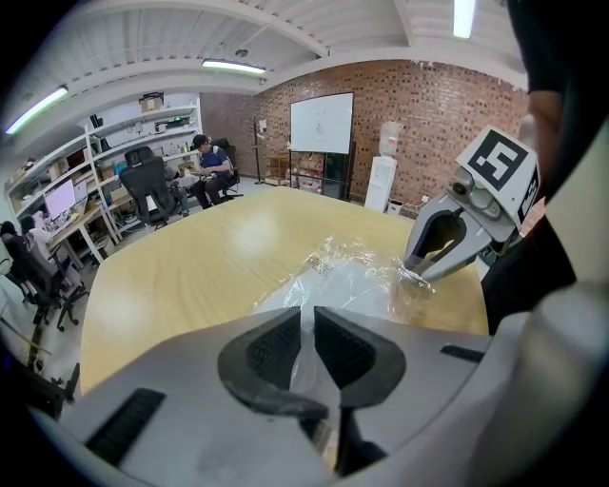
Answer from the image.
**Camera-to-point x=265, y=165 range?**
~3.63 meters

**From this vantage point, how far off is point x=180, y=312?**
~0.12 meters

**please estimate depth for point x=346, y=176**
~2.09 meters

**How long would a straight line from point x=265, y=165 to point x=186, y=294 be?**
~4.16 meters

**Let me know the depth of point x=186, y=294.**
~0.14 meters

**Find the distance between point x=278, y=111 and the camera.**
~2.66 meters

